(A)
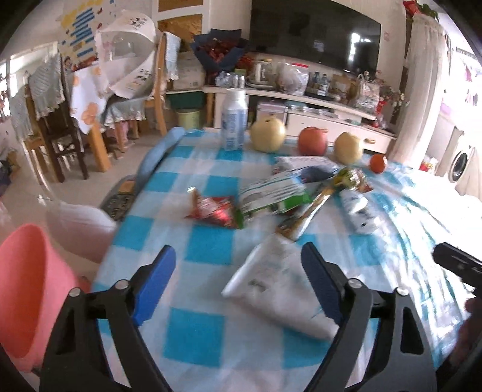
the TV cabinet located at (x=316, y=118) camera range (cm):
126
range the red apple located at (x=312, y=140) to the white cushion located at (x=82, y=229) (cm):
48
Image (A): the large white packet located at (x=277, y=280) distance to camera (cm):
17
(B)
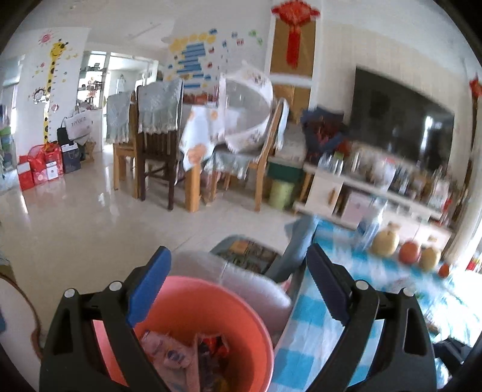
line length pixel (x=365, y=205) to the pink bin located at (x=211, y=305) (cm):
142
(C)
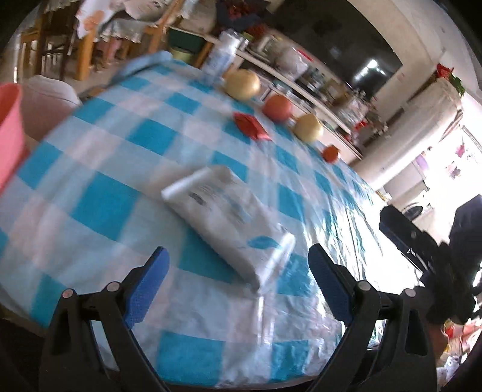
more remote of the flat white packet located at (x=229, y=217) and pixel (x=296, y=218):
pixel (x=296, y=218)
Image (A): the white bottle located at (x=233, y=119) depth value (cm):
35
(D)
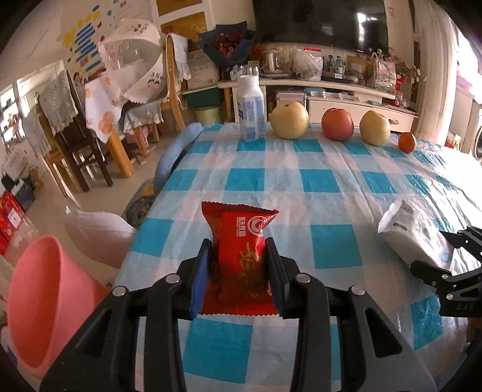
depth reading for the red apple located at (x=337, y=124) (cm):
32
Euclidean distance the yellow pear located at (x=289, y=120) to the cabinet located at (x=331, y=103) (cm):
113
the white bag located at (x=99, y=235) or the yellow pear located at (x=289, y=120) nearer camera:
white bag
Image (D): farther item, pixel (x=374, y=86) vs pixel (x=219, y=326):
pixel (x=374, y=86)
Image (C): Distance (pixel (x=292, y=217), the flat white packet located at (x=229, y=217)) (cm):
12
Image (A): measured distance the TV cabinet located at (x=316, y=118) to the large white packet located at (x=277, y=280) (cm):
142
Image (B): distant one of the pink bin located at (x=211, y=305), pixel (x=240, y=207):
pixel (x=240, y=207)
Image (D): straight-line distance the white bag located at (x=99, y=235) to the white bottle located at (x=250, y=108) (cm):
35
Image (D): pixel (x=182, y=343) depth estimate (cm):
12
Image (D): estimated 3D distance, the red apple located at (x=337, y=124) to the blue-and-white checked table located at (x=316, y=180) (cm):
16
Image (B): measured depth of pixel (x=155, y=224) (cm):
118
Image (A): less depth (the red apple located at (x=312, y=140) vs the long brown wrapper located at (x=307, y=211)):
long brown wrapper
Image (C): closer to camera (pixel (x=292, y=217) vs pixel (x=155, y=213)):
pixel (x=155, y=213)
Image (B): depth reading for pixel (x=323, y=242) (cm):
44
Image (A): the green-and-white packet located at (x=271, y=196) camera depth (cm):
24
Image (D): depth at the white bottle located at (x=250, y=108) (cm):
32
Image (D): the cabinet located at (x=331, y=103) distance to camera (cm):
112
